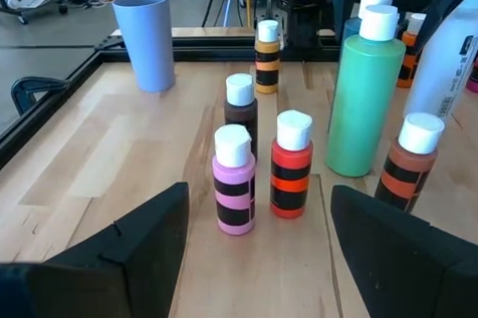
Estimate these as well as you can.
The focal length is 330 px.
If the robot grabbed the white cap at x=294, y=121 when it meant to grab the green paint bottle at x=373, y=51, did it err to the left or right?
Left
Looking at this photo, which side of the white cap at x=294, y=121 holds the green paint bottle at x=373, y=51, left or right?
Right
